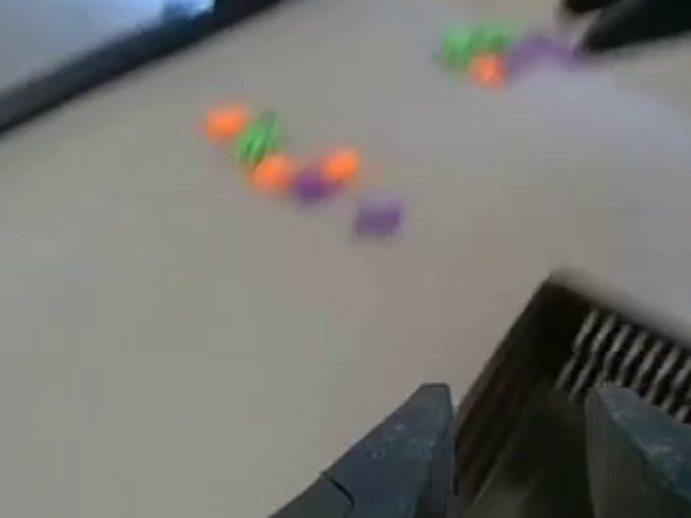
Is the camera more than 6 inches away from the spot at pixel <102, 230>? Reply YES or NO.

YES.

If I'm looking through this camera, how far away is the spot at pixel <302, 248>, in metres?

About 0.364 metres from the camera.

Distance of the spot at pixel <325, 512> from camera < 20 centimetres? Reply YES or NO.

YES.

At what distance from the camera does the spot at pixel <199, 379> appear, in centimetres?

Roughly 30.6 centimetres.

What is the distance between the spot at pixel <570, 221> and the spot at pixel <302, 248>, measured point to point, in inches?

Roughly 5.8 inches in a straight line.

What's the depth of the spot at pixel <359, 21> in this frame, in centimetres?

53.3 centimetres, roughly.

